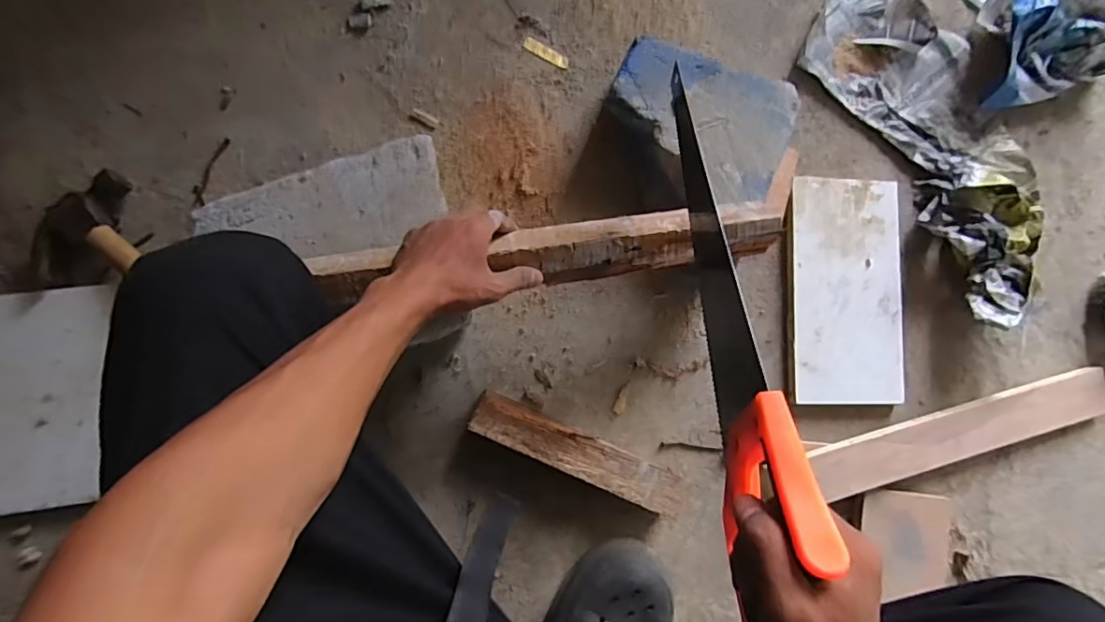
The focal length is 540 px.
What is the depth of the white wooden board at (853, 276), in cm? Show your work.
Endpoints: (841, 178), (845, 404)
Physical size: about 27.4 cm
Size in the image = sqrt((845 - 841)^2 + (404 - 178)^2) = 226 px
Depth = focal length * physical size / size in the image = 540 * 27.4 / 226 = 65.5 cm
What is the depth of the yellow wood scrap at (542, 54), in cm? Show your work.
Endpoints: (522, 41), (568, 66)
Physical size: about 6.3 cm
Size in the image = sqrt((568 - 522)^2 + (66 - 41)^2) = 52 px
Depth = focal length * physical size / size in the image = 540 * 6.3 / 52 = 65.4 cm
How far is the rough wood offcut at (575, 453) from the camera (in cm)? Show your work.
Endpoints: (474, 407), (681, 501)
Physical size: about 25.0 cm
Size in the image = sqrt((681 - 474)^2 + (501 - 407)^2) = 227 px
Depth = focal length * physical size / size in the image = 540 * 25.0 / 227 = 59.5 cm
